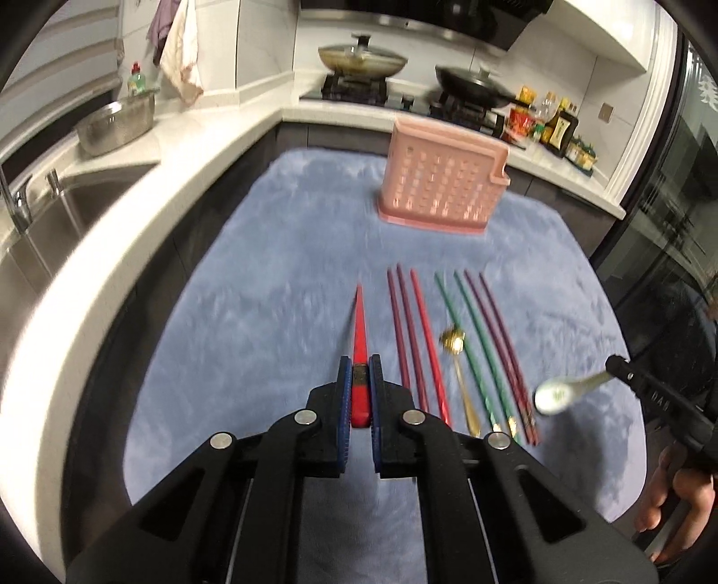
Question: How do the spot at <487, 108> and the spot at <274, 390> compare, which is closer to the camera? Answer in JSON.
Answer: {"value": "spot at <274, 390>"}

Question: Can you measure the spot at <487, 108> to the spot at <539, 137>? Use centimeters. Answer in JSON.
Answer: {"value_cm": 37.3}

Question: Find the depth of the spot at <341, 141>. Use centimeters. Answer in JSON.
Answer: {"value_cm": 70.5}

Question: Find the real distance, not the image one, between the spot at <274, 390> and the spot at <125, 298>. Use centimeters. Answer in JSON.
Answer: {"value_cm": 20.6}

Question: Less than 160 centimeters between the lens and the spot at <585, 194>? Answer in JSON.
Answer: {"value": true}

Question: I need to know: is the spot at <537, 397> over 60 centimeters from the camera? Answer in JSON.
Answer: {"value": false}

